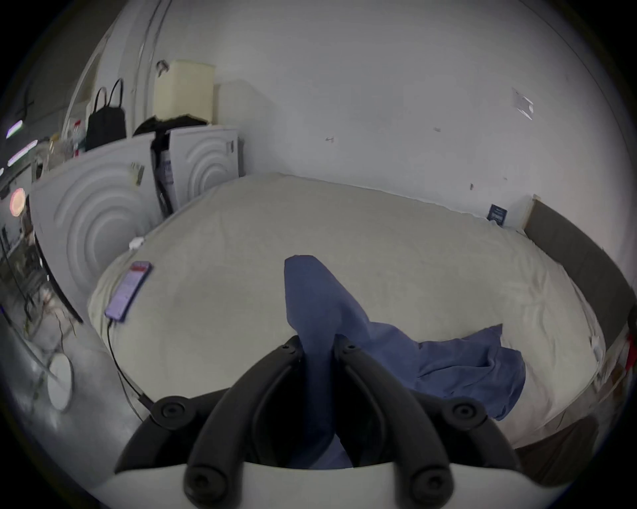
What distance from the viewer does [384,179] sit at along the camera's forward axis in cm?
109.7

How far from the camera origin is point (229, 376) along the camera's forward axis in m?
0.205

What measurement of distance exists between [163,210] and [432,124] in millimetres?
1547

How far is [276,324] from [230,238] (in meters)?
0.288

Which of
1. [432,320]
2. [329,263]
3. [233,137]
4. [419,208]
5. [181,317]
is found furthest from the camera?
[233,137]

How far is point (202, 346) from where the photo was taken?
0.763 ft

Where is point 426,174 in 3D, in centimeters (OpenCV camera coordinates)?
(68.6, -51.3, 100.7)

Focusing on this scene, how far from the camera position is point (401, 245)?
1.643 feet

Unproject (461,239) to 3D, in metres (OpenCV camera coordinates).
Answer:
(0.548, -0.060, 0.591)

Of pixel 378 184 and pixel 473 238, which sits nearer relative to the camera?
pixel 473 238

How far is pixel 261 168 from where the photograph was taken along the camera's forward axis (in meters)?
1.250

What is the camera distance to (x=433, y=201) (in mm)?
1081

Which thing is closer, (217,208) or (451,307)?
(451,307)

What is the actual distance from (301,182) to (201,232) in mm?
637

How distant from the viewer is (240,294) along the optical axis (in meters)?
0.324

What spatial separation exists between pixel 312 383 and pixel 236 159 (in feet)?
4.419

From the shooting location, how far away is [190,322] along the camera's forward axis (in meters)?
0.260

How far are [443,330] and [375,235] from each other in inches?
12.96

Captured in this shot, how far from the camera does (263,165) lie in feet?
4.040

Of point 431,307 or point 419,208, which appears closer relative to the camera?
point 431,307

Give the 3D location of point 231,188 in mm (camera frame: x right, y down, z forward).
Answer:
(-414, -316, 800)

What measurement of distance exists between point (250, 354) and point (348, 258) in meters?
0.292

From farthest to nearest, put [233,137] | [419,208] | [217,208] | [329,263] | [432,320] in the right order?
[233,137] → [419,208] → [217,208] → [329,263] → [432,320]
